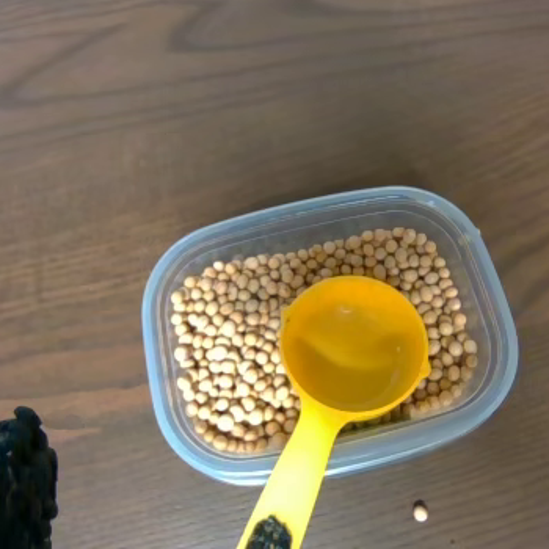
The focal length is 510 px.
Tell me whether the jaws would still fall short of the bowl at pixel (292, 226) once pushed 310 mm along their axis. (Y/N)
N
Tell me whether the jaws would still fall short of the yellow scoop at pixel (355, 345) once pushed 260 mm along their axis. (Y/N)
N
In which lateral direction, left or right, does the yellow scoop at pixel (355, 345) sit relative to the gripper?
right
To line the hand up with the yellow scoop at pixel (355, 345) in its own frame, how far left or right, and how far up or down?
31 mm right, 60 mm down
